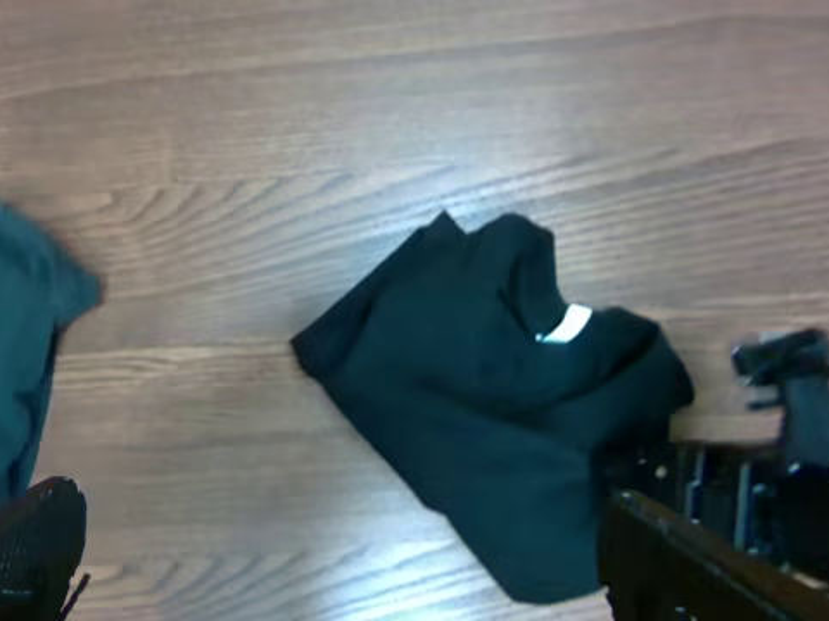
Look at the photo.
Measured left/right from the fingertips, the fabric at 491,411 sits ten centimetres to the right.
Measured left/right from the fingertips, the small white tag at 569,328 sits sixteen centimetres to the right.
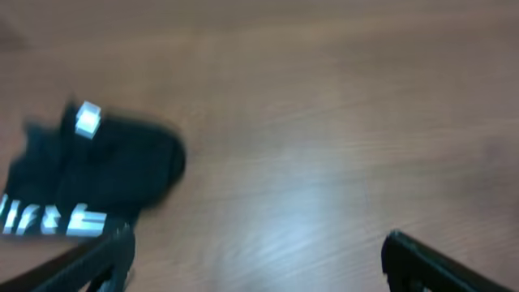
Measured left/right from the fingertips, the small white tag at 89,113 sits twenty-eight centimetres to the left.
